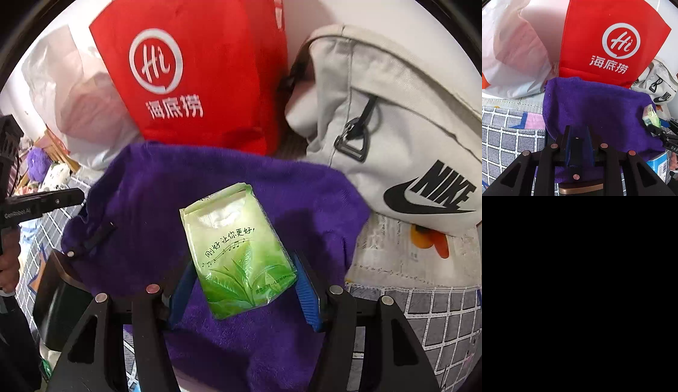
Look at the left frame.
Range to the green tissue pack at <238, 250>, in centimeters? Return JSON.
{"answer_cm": 9.7}
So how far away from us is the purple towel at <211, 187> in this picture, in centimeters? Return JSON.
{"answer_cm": 22.1}
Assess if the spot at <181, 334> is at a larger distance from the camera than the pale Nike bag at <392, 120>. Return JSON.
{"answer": true}
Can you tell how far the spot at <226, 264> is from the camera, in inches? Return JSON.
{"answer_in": 3.7}
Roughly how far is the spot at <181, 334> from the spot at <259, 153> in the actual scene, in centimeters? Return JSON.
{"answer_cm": 20.7}
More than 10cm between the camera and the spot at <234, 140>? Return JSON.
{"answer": true}
